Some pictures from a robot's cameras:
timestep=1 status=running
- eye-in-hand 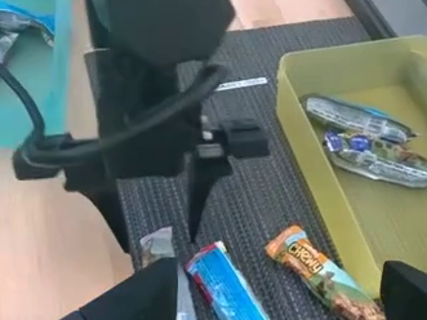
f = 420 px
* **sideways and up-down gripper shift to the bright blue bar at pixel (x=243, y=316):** 8 millimetres to the left and 140 millimetres down
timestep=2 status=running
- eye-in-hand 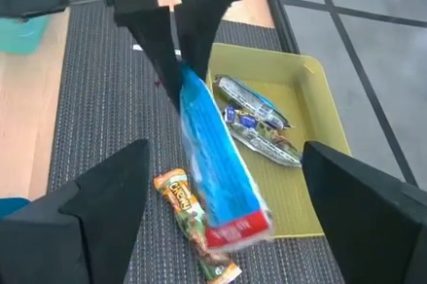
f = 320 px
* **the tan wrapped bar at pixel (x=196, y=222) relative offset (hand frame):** 12 millimetres to the left, 186 millimetres down and 184 millimetres forward
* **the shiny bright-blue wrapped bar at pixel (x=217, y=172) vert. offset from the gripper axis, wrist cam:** 29 millimetres down
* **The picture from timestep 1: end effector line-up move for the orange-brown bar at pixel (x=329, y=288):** 66 millimetres to the right and 129 millimetres down
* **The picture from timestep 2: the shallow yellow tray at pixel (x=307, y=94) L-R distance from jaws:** 160 millimetres to the right
